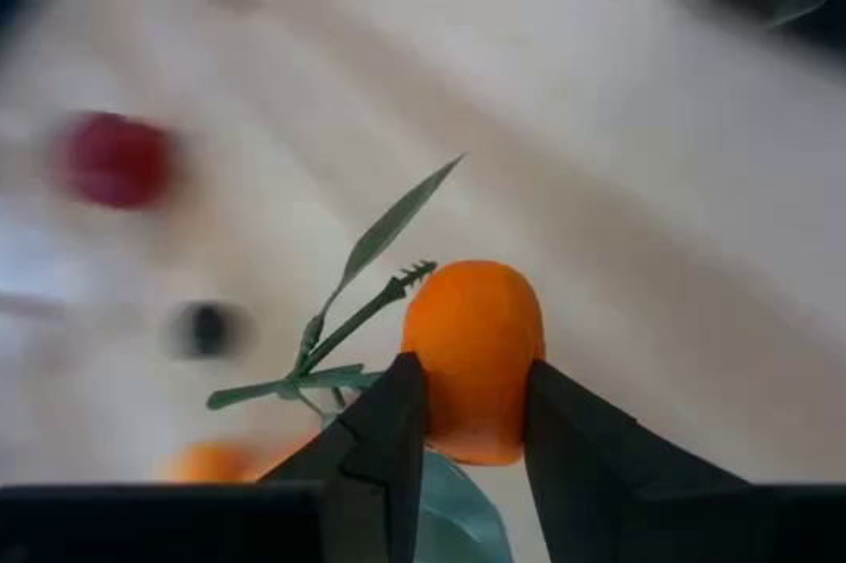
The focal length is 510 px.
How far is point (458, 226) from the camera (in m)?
0.19
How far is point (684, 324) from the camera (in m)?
0.15
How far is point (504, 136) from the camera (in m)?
0.19
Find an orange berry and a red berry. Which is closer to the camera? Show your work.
Orange berry: at (474, 317), depth: about 10.0 cm
Red berry: at (116, 150), depth: about 23.6 cm
Comparison: 10.0 < 23.6
Closer: orange berry
